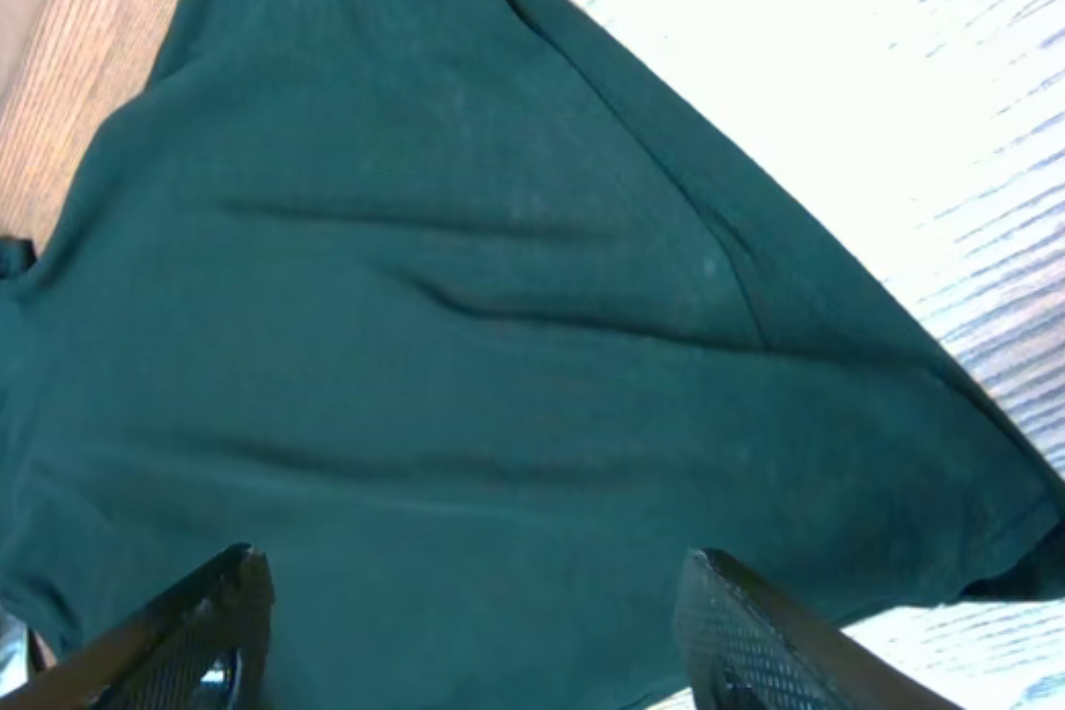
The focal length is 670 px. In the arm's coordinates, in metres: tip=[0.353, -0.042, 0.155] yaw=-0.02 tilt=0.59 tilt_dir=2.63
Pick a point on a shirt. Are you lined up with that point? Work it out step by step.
Shirt: pixel (440, 322)
Spot straight below the gripper: (710, 375)
Offset right in the picture ≈ -0.115 m
Offset up in the picture ≈ 0.010 m
Picture right, in the arm's axes = (cos(yaw), sin(yaw)) = (cos(-0.02), sin(-0.02)) = (1.000, -0.020)
Picture up, in the arm's axes = (-sin(yaw), cos(yaw)) = (0.020, 1.000)
Move = offset right * picture right + offset up * picture up = -0.115 * (1.000, -0.020) + 0.010 * (0.020, 1.000) = (-0.115, 0.012) m
Target = tip + move = (0.353, -0.042) + (-0.115, 0.012) = (0.238, -0.030) m
Length of the move = sqrt((-0.115)^2 + 0.012^2) = 0.116 m
Lined up (within 0.02 m)? 0.116 >= 0.02, so no
